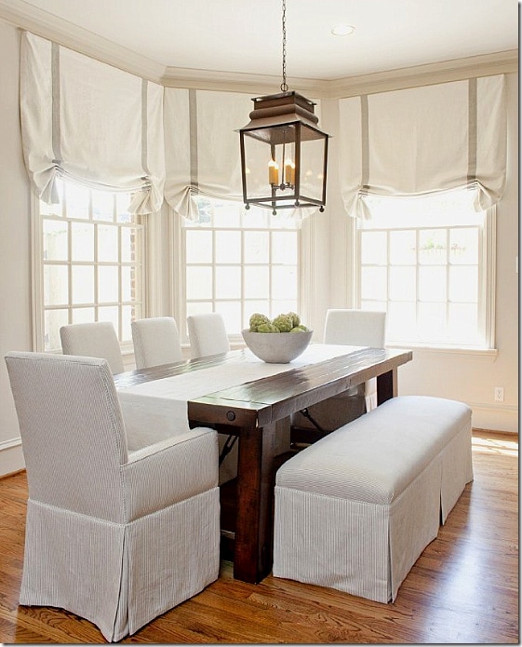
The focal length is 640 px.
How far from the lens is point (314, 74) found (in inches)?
215

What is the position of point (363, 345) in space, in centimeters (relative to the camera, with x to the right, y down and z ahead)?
(75, 16, 469)

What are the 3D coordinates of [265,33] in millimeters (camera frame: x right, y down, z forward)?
(33, -2050, 4547)

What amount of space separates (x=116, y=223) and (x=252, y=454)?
293 cm

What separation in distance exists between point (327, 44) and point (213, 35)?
0.85 m

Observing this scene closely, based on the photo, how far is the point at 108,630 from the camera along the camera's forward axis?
7.11 feet

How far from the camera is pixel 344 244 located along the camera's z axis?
5.68 meters

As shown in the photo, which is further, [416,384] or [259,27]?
[416,384]

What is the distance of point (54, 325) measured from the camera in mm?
4500

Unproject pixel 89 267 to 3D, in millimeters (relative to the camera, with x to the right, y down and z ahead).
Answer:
(-1280, -417, 4797)

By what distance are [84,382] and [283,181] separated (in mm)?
1468

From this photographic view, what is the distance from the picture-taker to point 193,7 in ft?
13.4

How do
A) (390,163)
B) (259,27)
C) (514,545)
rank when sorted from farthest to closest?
(390,163)
(259,27)
(514,545)

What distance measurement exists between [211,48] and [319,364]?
270cm

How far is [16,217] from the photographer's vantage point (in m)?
4.09

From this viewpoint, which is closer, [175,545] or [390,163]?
[175,545]

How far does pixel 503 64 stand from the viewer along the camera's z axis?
16.3 feet

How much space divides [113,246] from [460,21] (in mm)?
2968

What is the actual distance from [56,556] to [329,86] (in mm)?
4584

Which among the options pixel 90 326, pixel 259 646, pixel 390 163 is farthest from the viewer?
pixel 390 163

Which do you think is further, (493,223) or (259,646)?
(493,223)

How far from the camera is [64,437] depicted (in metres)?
2.20

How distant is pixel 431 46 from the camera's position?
4.80m
